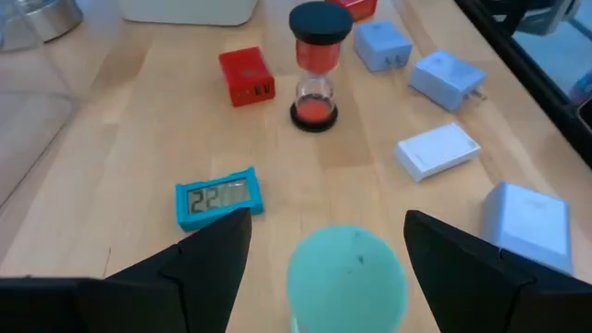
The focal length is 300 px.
(1) Work out how far the teal clock seen at (219, 198) is from the camera's viewpoint.
Solution: Roughly 22.7 cm from the viewpoint.
(2) Say the depth of the spot at (489, 294).
Solution: Maybe 6.5 cm.
(3) Find how much deeper the spot at (86, 117) is than the green-topped sand timer seen at (345, 268) in this image.
Solution: The spot at (86, 117) is 18.7 cm farther back.
